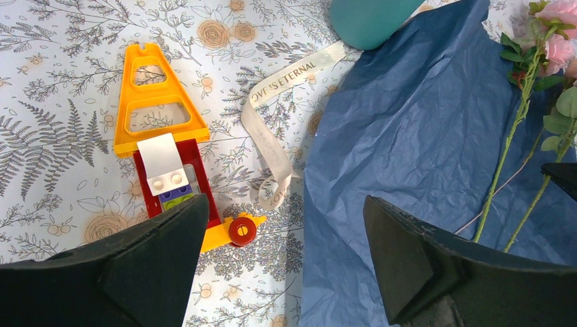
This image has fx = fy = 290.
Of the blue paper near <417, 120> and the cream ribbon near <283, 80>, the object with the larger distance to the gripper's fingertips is the blue paper.
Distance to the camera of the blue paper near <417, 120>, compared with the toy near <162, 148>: farther.
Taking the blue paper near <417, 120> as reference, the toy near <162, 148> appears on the left side in the photo.
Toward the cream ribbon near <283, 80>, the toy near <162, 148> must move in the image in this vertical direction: up.
